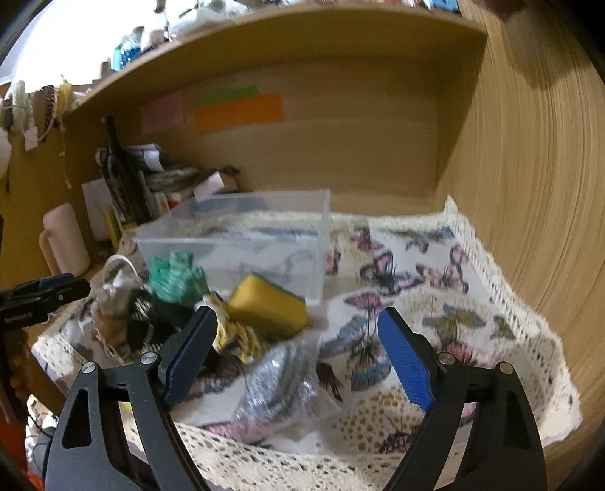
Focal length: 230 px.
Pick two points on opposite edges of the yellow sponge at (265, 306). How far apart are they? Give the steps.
True size ≈ 6.9 cm
Edges: (233, 291), (304, 326)
Apparent size = √((304 - 233)² + (326 - 291)²) = 79 px
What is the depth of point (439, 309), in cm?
21.4
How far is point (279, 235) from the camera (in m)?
0.392
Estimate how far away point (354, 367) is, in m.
0.165
